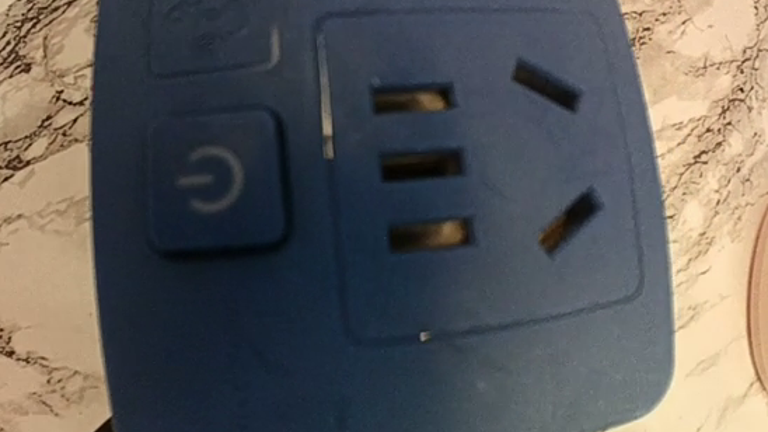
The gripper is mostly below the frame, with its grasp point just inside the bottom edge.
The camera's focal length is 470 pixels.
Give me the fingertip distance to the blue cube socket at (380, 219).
about 70 millimeters
